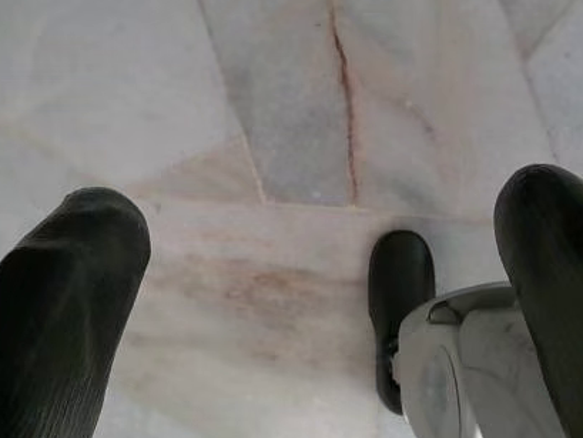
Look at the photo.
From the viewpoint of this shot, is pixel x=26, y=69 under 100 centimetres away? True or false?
True.
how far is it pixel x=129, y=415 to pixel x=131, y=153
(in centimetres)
Just about 29.2 centimetres.
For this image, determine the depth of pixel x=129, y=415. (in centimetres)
64.4 centimetres from the camera.
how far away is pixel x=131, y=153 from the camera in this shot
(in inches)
Approximately 25.5 inches.
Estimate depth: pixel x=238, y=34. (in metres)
Roughly 0.638 metres from the viewpoint.
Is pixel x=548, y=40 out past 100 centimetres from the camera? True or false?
False.
